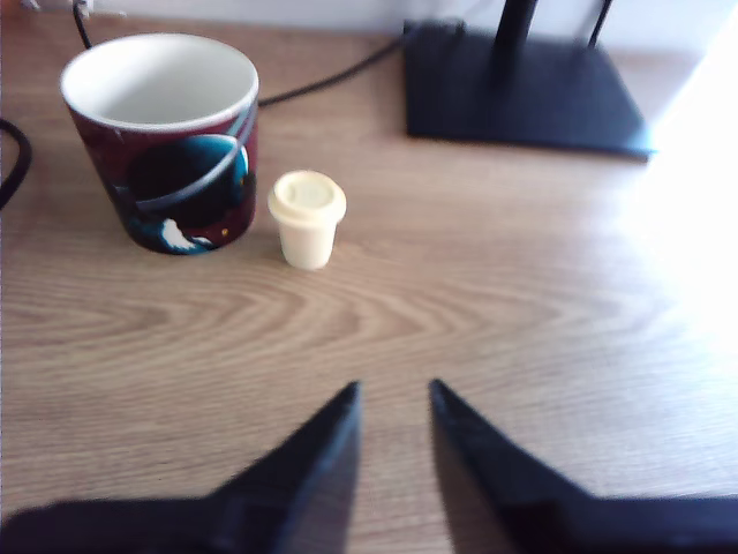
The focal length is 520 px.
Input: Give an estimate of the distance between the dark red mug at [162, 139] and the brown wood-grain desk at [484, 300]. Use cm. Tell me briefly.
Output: About 17.0 cm, straight-line.
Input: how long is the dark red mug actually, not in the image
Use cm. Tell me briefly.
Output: It's about 10.7 cm long.
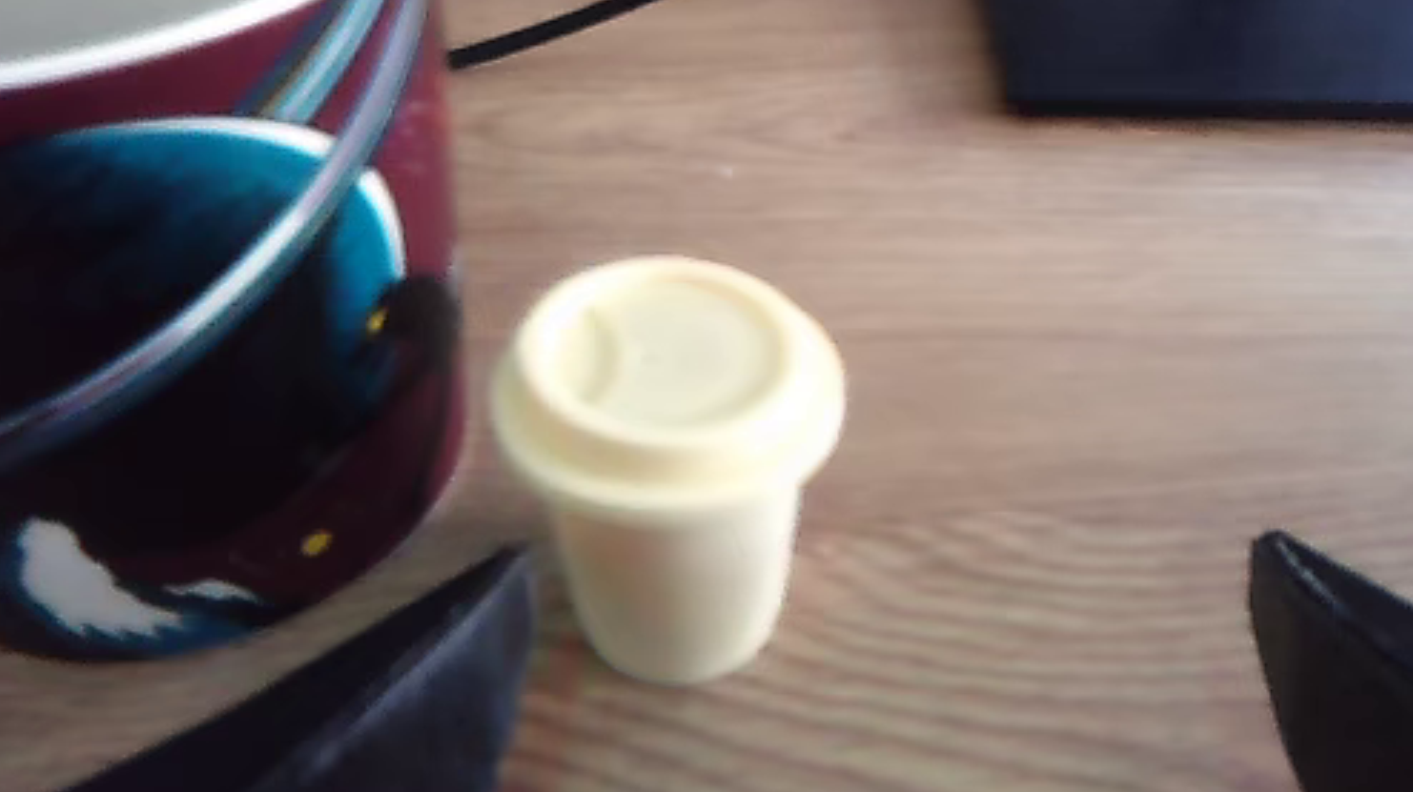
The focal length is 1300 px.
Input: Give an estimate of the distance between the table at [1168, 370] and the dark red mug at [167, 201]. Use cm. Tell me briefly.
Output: About 14.5 cm, straight-line.
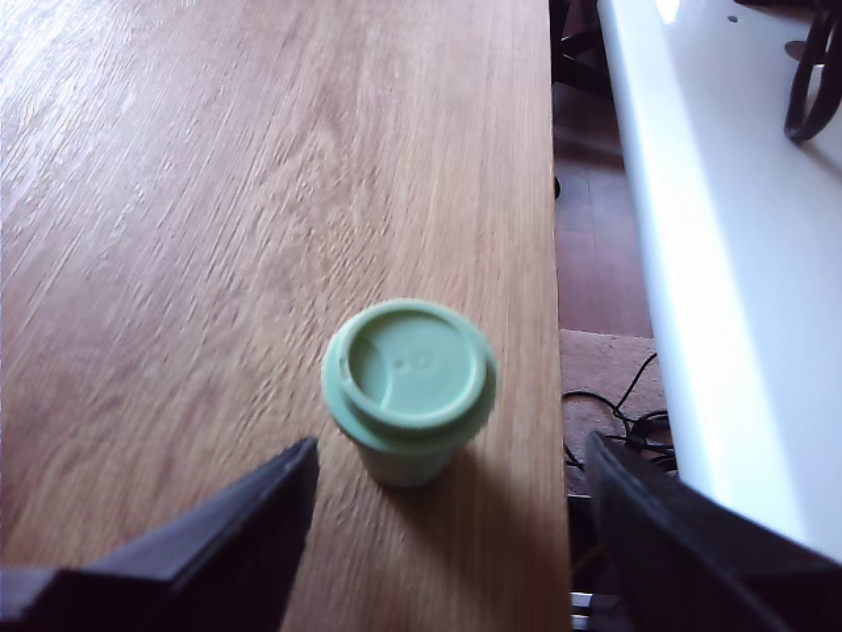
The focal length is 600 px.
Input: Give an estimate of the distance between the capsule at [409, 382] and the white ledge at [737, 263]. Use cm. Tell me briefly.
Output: About 13.2 cm, straight-line.
